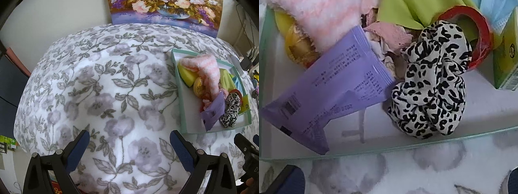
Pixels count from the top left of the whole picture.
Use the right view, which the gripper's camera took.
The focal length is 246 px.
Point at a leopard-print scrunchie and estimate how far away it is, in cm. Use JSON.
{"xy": [432, 77], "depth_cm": 16.5}
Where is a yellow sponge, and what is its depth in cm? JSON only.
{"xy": [282, 22], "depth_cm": 21.7}
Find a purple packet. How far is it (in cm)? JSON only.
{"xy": [328, 93], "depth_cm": 16.5}
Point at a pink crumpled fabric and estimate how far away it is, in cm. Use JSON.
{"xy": [388, 37], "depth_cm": 18.8}
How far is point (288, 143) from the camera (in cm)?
20.6
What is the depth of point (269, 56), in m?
0.230
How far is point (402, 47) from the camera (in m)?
0.198
